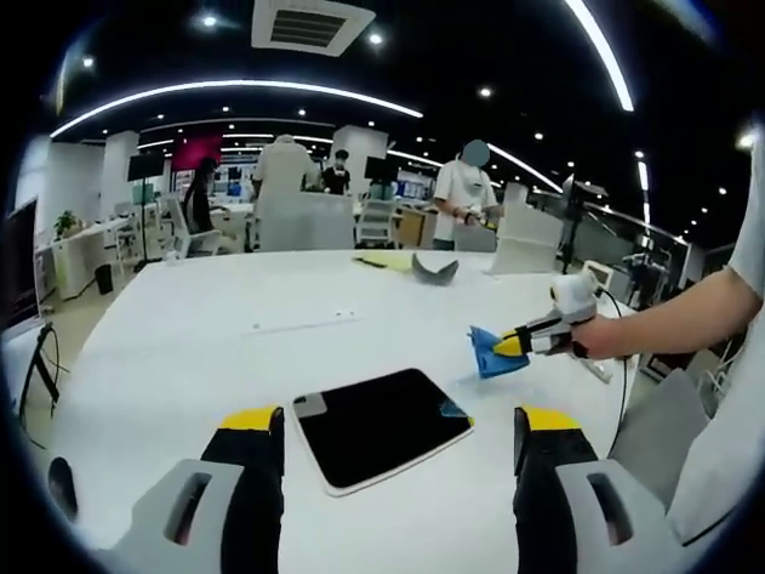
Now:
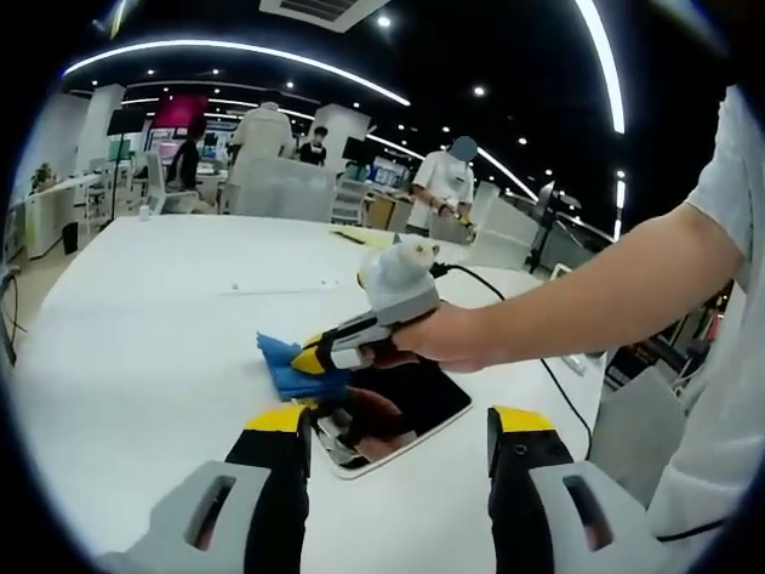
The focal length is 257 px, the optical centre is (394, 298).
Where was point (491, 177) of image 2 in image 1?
[517, 177]
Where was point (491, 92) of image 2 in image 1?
[497, 92]
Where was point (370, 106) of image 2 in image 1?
[385, 122]
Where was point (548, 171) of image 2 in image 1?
[570, 163]
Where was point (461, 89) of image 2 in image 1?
[470, 93]
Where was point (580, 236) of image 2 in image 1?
[612, 224]
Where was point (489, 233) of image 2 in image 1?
[510, 240]
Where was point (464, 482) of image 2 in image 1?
[454, 503]
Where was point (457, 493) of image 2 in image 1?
[444, 513]
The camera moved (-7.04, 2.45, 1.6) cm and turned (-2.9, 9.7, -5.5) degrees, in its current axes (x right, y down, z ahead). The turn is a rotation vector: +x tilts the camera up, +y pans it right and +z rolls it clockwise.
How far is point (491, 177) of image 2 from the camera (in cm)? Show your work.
In image 1: (517, 177)
Lens distortion: too large to triangulate
Depth by eye ≈ 549.4 cm
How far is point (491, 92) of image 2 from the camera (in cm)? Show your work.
In image 1: (497, 92)
Lens distortion: too large to triangulate
Depth by eye ≈ 279.0 cm
